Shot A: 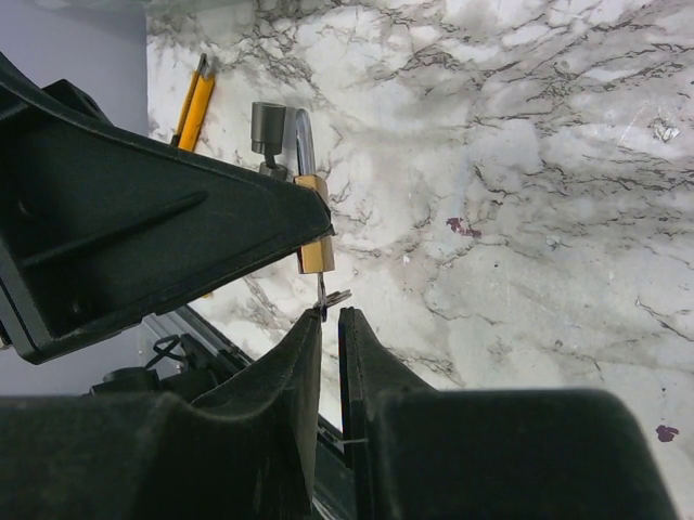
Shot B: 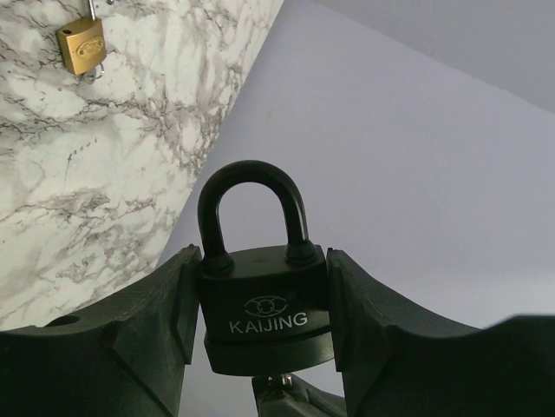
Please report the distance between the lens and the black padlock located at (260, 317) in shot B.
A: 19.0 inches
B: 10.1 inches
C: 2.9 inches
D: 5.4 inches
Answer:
D
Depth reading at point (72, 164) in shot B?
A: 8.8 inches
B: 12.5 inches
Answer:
B
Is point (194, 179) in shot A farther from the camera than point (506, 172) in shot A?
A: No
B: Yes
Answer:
A
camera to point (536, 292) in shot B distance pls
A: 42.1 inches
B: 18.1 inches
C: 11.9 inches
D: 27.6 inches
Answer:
D
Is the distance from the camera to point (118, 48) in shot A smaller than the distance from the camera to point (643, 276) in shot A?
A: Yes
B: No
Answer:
B
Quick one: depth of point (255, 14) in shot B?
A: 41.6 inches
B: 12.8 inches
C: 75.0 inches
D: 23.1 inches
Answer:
D
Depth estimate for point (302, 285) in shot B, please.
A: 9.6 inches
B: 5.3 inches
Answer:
B
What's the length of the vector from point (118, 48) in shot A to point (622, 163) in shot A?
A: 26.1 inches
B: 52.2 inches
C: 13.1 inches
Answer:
A
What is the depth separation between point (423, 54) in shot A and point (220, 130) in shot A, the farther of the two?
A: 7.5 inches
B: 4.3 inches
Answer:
A
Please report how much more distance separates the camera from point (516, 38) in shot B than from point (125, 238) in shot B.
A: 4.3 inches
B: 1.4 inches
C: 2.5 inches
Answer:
A
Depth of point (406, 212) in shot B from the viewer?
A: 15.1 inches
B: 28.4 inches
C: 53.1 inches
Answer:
B
